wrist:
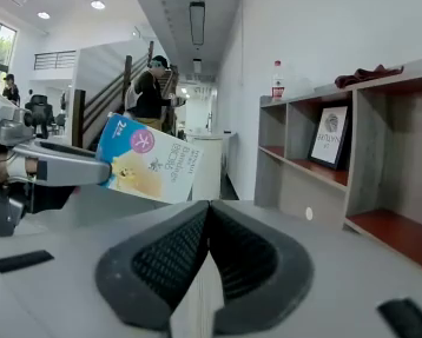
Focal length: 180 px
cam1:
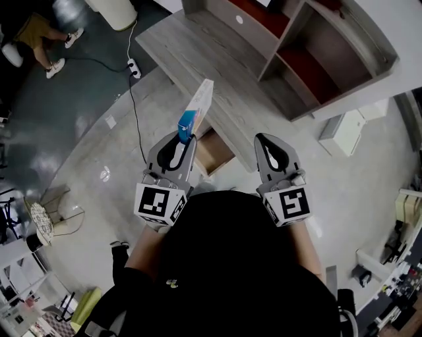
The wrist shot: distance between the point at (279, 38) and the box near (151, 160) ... 1.08 metres
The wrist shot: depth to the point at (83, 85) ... 2.80 metres
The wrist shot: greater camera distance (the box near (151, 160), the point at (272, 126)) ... The point at (272, 126)
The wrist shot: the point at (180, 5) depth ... 1.93 metres
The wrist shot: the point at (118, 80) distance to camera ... 3.94 metres
